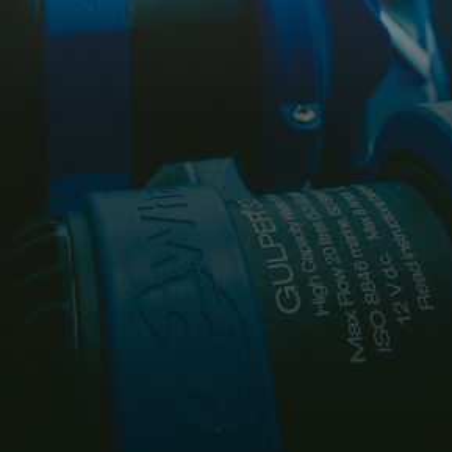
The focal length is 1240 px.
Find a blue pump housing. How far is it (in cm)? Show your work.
Pixel: (288, 49)
Edge pixels: (47, 83), (379, 21)
Size in the image = sqrt((379 - 47)^2 + (83 - 21)^2) = 338 px
Physical size: about 19.9 cm
Distance from the camera = focal length * physical size / size in the image = 1240 * 19.9 / 338 = 73.0 cm
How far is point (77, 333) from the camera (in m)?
0.50
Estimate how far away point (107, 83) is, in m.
0.70
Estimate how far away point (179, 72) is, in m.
0.72
